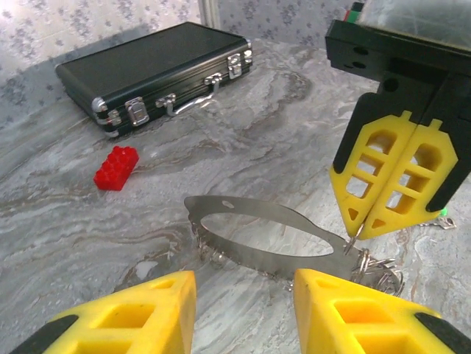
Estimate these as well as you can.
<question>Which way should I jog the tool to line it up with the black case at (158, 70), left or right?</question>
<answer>Left.</answer>
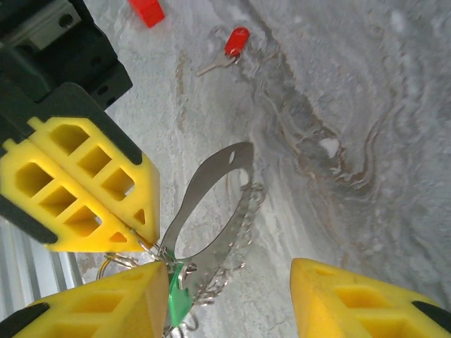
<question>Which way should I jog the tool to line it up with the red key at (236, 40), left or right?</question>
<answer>Right.</answer>
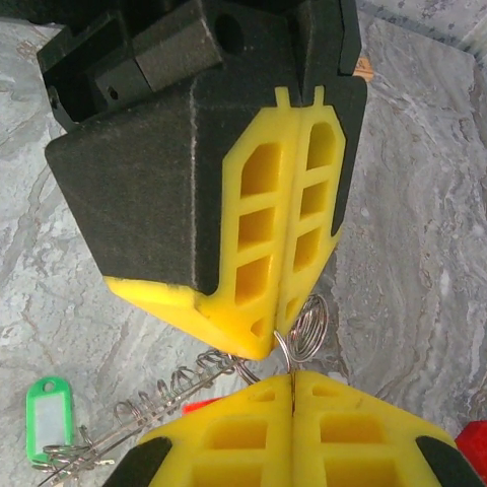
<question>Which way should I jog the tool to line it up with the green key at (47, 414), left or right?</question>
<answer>Left.</answer>
